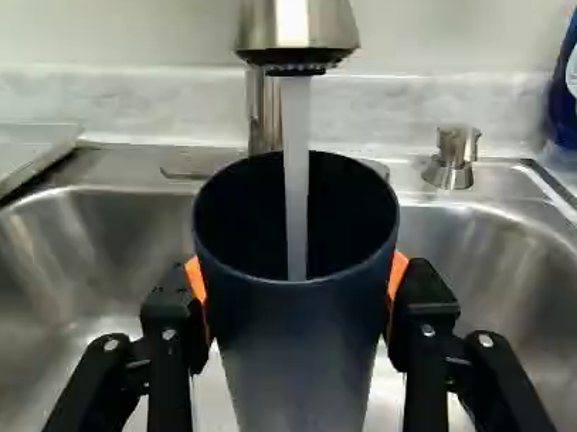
Give me the depth of the square-cornered steel sink located at (13, 300).
(1) 74.9cm
(2) 35.0cm
=> 2
What's the camera's distance to the surface at (532, 153)?
(1) 19.6cm
(2) 9.6cm
(3) 39.9cm
=> 3
Find which of the surface at (492, 288) and the surface at (342, 125) lies farther from the camera.
(1) the surface at (342, 125)
(2) the surface at (492, 288)
=> 1
Less than 19cm from the camera: is that where the surface at (424, 31) is?
(1) Yes
(2) No
=> 2
please estimate depth for the surface at (2, 316)
(1) 9.6cm
(2) 5.1cm
(3) 34.1cm
(4) 18.1cm
=> 3
